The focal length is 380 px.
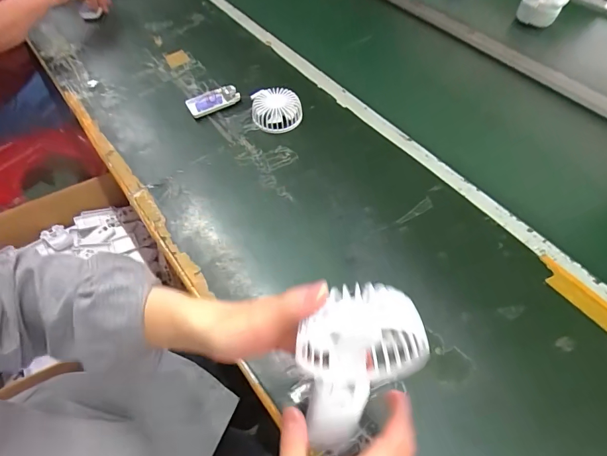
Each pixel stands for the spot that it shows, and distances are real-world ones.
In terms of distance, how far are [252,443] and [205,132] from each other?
0.50m

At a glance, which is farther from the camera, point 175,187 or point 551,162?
point 551,162

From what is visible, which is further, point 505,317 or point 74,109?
point 74,109

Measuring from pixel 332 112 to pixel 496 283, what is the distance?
39.2 centimetres

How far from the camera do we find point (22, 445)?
0.36m

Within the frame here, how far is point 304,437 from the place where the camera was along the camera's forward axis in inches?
11.87

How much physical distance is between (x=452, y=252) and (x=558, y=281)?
0.14 metres

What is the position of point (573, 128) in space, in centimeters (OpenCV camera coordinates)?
(75.0, -27.5, 104.3)

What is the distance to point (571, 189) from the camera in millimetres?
1109

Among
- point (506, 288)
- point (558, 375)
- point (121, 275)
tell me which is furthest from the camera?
point (506, 288)

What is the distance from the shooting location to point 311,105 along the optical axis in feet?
2.22

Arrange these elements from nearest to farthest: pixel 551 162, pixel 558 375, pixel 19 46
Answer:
pixel 558 375
pixel 19 46
pixel 551 162

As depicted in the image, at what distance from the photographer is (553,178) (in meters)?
1.13

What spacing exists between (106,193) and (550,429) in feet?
3.01

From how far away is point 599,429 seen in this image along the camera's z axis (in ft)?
1.34

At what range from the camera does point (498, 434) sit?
40.8 centimetres

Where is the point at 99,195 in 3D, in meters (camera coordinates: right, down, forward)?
(-0.479, -0.077, 0.879)

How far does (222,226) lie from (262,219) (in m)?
0.06

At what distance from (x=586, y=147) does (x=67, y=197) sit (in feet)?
4.45

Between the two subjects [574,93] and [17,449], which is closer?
[17,449]

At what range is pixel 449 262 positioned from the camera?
51.9 cm

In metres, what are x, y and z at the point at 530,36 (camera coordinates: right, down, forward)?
(0.576, -0.485, 0.952)

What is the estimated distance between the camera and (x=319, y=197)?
0.58 meters
